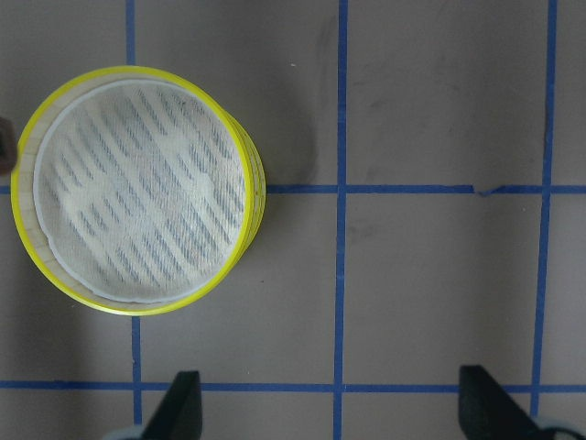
far object the spot at pixel (74, 262) vs the spot at pixel (41, 292): The spot at pixel (41, 292)
farther one between the spot at pixel (208, 23) and the spot at pixel (150, 104): The spot at pixel (208, 23)
distance from the spot at pixel (74, 262) to the spot at pixel (406, 195): 14.1 inches
